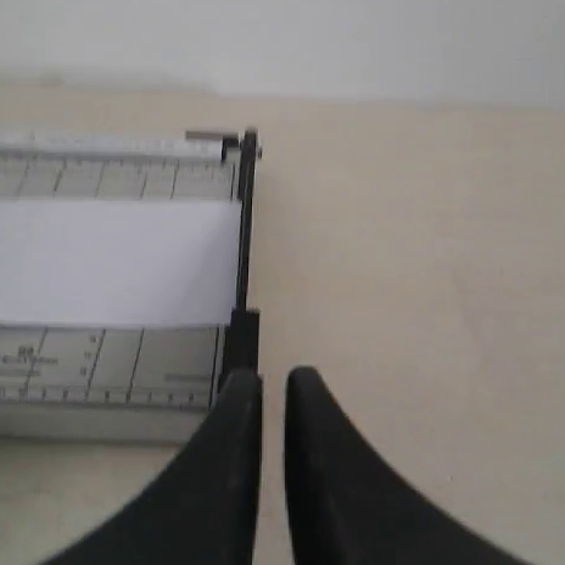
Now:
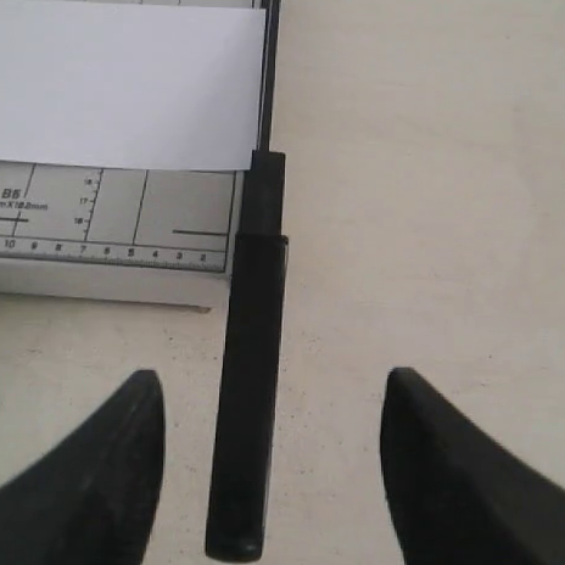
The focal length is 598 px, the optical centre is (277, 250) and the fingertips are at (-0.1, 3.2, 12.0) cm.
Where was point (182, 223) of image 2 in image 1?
[172, 370]
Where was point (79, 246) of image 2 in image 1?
[83, 392]
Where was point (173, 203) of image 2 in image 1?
[165, 354]
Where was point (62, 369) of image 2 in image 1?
[62, 506]
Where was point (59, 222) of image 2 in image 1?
[66, 373]
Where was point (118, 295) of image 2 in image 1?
[115, 435]
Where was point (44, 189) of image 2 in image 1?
[54, 347]
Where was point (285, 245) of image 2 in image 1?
[261, 382]
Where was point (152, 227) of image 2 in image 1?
[147, 374]
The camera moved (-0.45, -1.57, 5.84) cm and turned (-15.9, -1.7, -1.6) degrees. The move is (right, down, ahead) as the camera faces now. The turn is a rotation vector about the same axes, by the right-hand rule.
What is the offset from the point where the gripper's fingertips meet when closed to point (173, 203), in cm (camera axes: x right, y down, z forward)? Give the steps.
Same point in image 1: (165, 354)
Lens distortion: small, but the point shifts too little to triangulate reliably
Depth by eye ≈ 26.6 cm
Right of the camera = (x - centre x) × depth / focal length = (173 - 277) × 26.6 / 598 = -4.6 cm
Down from the camera = (y - centre y) × depth / focal length = (203 - 250) × 26.6 / 598 = -2.1 cm
From the fingertips = (right, down, depth) - fingertips = (-4.6, -2.1, 26.6) - (-0.1, 3.2, 12.0) = (-4.5, -5.3, 14.6) cm
Is that point where the fingertips would close? no
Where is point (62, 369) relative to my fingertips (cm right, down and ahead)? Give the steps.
Same point in image 1: (62, 506)
Lens distortion: small
With the camera's turn undone = (62, 506) rotated by (15.9, 1.7, 1.6) degrees = (92, 320)
Parallax in y = 320 - 369 = -49 px
Pixels from centre = 320 - 250 = 70 px
Depth = (focal length × move down - pixels from centre × move ahead) / parallax = (598 × (-1.57) - 70 × 5.84) / (-49) = (-938.86 - 408.8) / (-49) = -1347.66 / (-49) = 27.5 cm
Right of the camera ≈ -9.8 cm
Down from the camera ≈ 5.4 cm
From the fingertips = (right, down, depth) - fingertips = (-9.8, 5.4, 27.5) - (-0.1, 3.2, 12.0) = (-9.7, 2.2, 15.5) cm
Is that point where the fingertips would close? no
